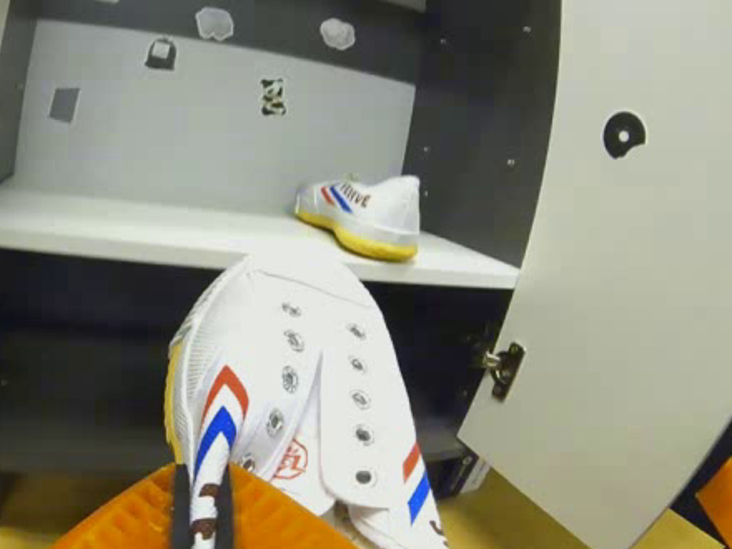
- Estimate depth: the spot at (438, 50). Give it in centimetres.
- 67.2 cm.
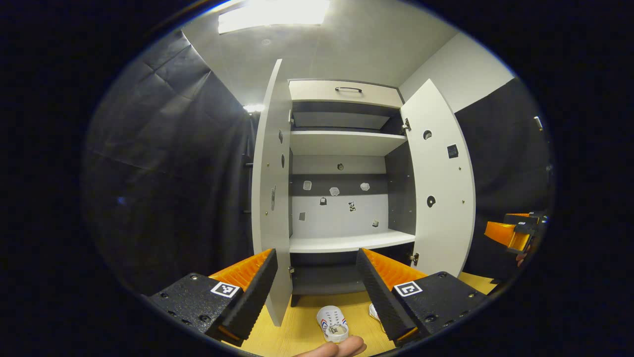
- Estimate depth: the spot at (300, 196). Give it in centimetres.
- 68.6 cm.
